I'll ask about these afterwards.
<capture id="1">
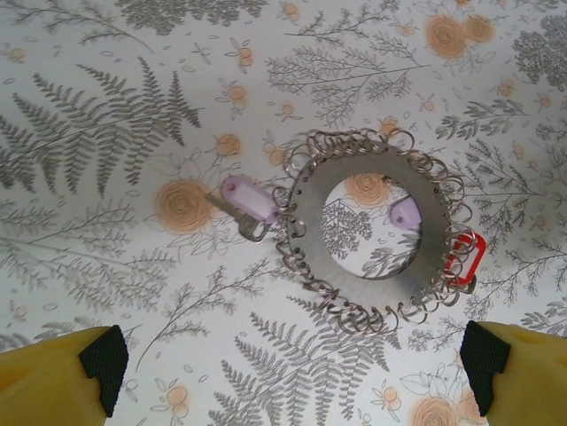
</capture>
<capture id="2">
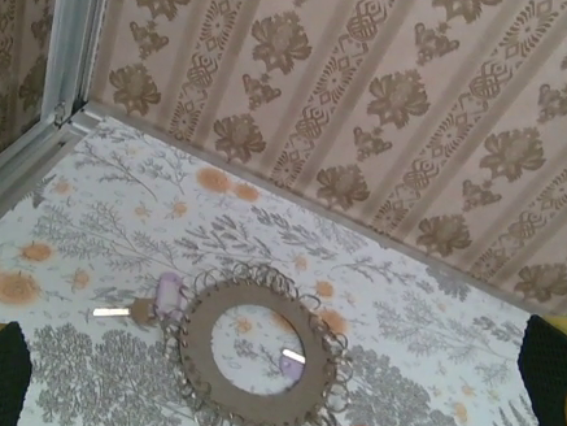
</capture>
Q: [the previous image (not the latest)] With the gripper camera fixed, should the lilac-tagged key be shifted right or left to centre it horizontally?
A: left
